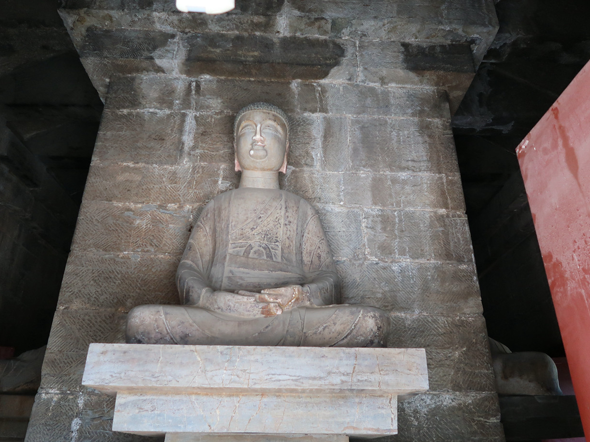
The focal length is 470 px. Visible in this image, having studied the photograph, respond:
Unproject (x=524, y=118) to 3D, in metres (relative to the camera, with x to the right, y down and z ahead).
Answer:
(3.44, -1.54, 7.17)

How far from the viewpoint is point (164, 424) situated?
7.85 feet

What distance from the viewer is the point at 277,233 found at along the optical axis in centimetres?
356

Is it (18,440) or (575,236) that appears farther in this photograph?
(18,440)

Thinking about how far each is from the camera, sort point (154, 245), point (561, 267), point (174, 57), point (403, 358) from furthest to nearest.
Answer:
point (174, 57), point (154, 245), point (561, 267), point (403, 358)

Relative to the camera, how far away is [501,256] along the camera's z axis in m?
9.03

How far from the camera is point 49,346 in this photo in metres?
3.45

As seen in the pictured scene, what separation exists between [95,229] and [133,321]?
1.51m

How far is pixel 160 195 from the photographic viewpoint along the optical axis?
13.6 feet

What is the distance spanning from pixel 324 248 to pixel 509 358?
218 centimetres

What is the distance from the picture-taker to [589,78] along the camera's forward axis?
285cm

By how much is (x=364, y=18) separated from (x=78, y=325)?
153 inches

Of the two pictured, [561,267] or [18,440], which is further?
[18,440]

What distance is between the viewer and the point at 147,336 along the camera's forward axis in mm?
2673

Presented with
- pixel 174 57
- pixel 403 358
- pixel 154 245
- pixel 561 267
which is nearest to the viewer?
pixel 403 358

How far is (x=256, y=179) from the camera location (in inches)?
155

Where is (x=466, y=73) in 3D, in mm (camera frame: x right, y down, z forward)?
(1727, -1489, 4803)

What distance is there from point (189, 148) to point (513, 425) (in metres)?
3.98

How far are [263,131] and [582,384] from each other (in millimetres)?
2834

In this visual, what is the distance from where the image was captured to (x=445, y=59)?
4.86m

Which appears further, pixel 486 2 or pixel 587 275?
pixel 486 2

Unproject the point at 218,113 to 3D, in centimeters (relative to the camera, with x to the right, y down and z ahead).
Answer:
(-74, -104, 457)

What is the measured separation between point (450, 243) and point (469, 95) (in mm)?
3796
